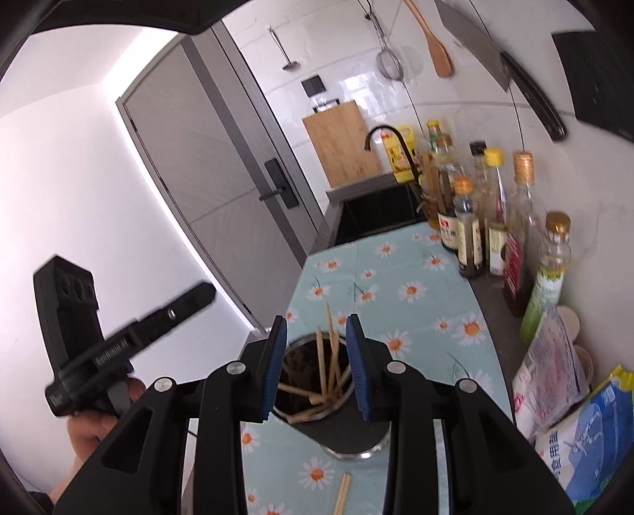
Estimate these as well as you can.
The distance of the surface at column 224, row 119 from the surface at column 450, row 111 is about 1041 millimeters.
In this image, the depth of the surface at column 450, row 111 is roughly 451 millimeters.
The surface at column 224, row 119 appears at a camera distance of 1018 millimeters.
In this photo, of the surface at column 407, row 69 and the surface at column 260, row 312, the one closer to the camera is the surface at column 407, row 69.
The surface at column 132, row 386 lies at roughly 142 millimeters from the camera.
